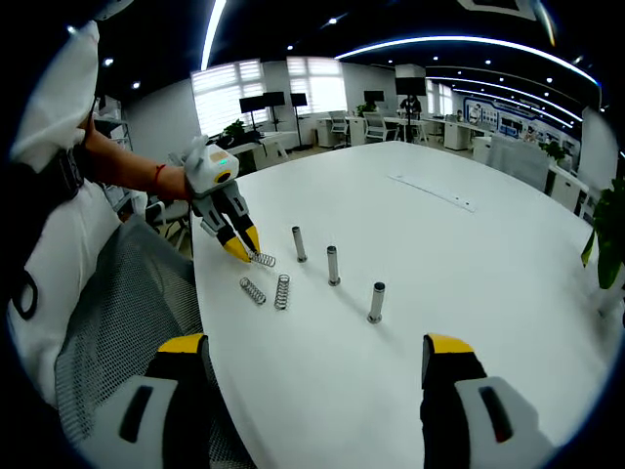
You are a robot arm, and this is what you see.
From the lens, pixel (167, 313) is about 24.3 cm away.
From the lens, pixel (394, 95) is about 506.7 cm away.
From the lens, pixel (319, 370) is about 18.4 cm away.
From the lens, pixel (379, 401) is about 14.7 cm away.
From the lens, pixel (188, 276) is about 34.9 cm away.
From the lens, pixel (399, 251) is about 31.8 cm away.
